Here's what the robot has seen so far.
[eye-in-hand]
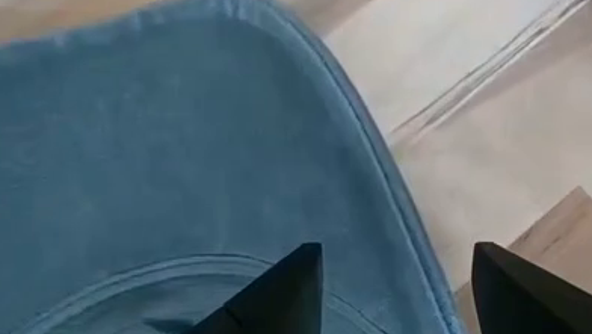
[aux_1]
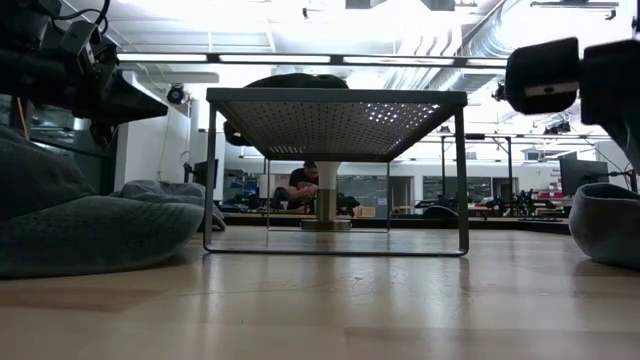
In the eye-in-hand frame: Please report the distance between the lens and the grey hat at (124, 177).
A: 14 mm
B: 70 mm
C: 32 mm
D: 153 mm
D
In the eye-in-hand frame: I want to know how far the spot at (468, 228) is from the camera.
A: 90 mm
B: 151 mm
B
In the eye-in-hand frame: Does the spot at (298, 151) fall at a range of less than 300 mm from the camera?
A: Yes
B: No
A
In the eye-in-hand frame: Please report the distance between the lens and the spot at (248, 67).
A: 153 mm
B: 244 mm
A
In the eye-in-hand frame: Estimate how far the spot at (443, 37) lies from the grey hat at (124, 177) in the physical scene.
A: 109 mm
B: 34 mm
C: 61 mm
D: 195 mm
A
